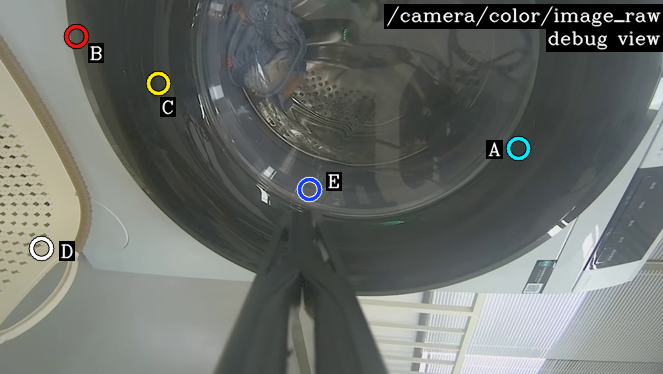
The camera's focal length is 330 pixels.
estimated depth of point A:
323 millimeters
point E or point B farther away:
Point E
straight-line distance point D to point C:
238 millimeters
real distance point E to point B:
274 millimeters
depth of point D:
346 millimeters
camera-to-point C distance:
301 millimeters
